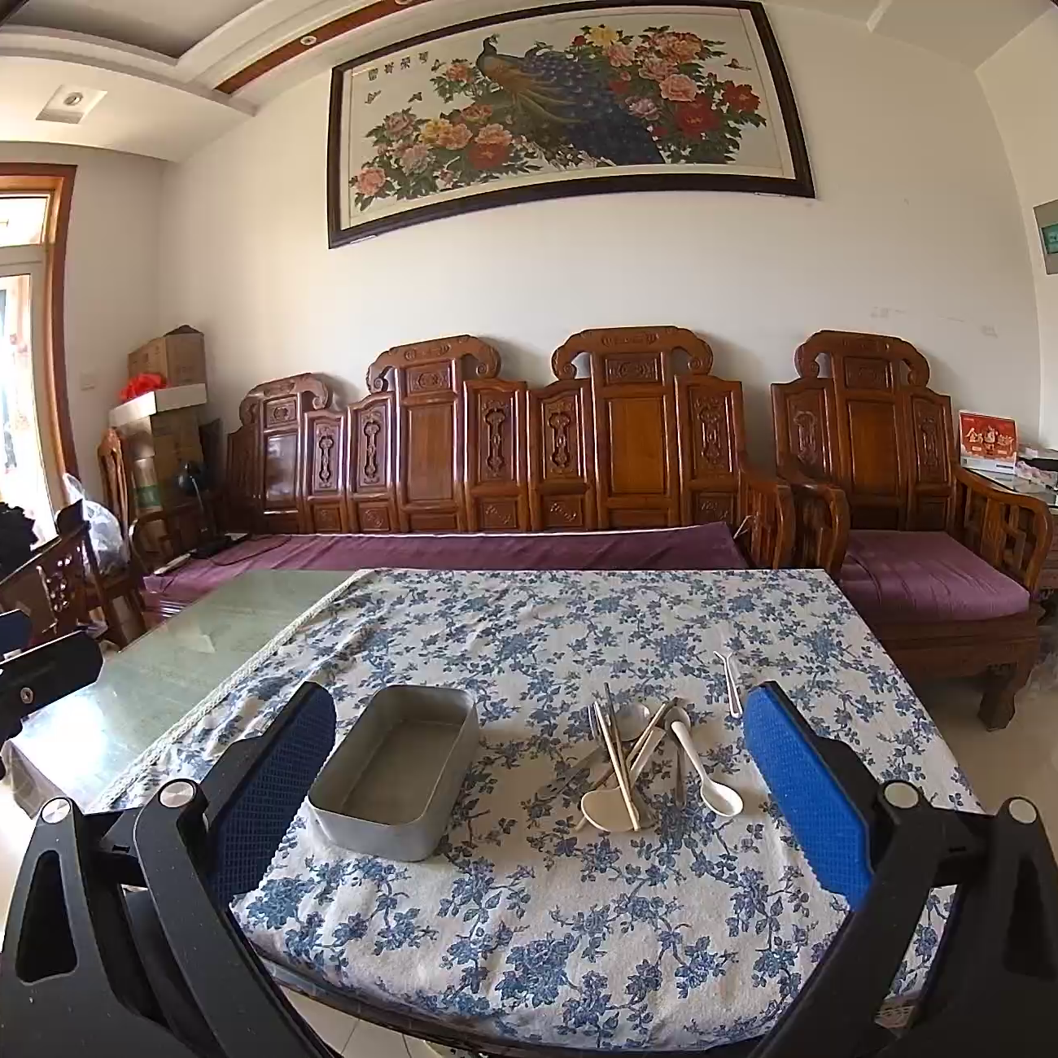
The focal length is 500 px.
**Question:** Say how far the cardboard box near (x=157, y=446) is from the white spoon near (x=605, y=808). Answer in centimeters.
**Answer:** 219.4 centimeters

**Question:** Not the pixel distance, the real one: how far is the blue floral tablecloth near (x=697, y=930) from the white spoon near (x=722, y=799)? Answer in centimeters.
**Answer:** 14.7 centimeters

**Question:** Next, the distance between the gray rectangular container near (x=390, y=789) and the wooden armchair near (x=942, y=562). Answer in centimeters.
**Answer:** 138.3 centimeters

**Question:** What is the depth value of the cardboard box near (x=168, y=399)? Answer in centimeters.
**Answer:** 164.8 centimeters

